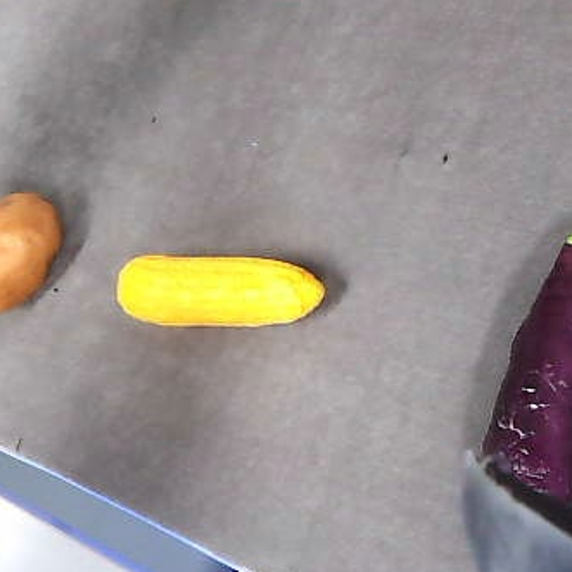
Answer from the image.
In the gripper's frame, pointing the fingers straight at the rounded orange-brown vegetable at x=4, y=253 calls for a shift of 13.5 cm left and 7.2 cm down.
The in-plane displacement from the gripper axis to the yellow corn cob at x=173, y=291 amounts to 1.8 cm left and 7.4 cm down.
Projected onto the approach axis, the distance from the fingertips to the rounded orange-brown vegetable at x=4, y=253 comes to 40.6 cm.
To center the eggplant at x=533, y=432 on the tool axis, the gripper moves 14.4 cm right and 9.5 cm down.
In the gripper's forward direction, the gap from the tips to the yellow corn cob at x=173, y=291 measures 33.3 cm.
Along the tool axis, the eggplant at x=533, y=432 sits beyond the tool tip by 19.9 cm.
